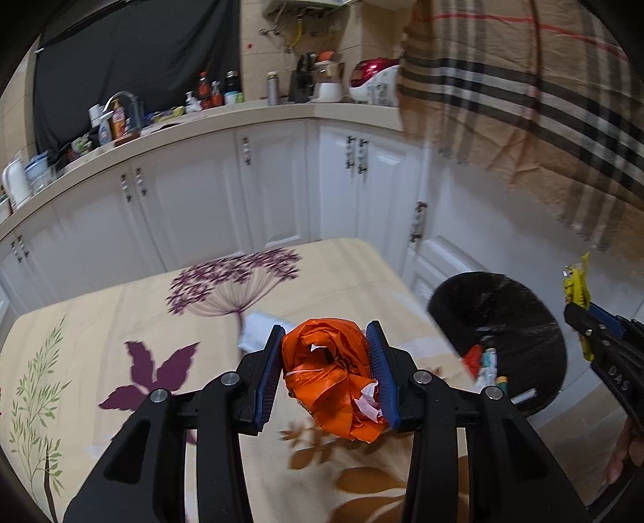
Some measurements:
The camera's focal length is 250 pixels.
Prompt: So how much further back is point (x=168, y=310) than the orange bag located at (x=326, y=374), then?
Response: I'd say 14.8 cm.

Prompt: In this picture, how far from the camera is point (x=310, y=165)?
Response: Approximately 103.2 cm.

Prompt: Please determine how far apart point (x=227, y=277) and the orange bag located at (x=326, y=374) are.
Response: Around 22.5 cm.

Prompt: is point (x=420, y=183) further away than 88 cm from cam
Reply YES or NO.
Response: NO

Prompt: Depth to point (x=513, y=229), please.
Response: It's 37.2 cm away.

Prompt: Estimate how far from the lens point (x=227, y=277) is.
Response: The depth is 27.9 cm.

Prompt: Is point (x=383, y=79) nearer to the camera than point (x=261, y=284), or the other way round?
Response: Point (x=261, y=284) is in front.

